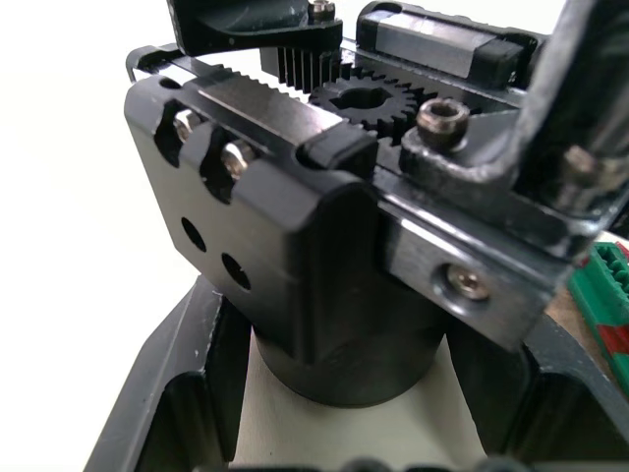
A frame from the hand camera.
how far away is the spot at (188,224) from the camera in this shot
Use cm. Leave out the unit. 5.7
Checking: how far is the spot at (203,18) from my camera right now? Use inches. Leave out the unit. 2.4
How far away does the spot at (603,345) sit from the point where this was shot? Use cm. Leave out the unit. 9.0
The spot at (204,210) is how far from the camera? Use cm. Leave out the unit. 5.1
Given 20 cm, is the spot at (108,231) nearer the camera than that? yes
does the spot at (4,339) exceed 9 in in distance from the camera no
